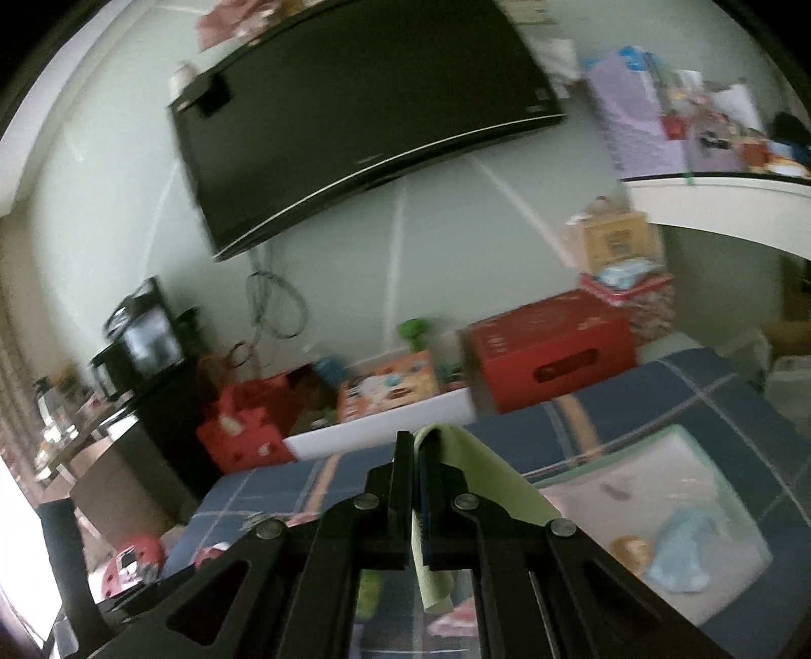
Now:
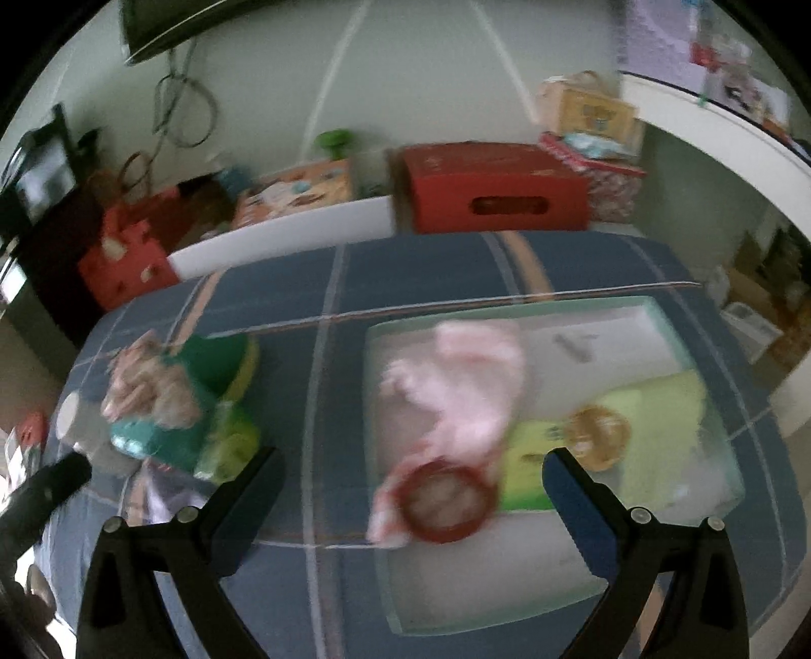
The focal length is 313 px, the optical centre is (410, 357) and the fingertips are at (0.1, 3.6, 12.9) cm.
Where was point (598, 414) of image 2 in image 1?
[629, 540]
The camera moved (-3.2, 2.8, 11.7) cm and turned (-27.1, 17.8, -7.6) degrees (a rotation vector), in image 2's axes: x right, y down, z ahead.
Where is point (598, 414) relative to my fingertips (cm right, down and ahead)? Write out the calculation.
Match in image 1: (629, 540)
Lens distortion: too large to triangulate
Depth ≈ 20.5 cm
Right of the camera ≈ 14.4 cm
Down from the camera ≈ 4.4 cm
From the fingertips = (right, down, depth) - fingertips = (14.4, 4.4, 20.5) - (0.1, 3.6, 12.9) = (14.3, 0.8, 7.6) cm
Between the fingers? no
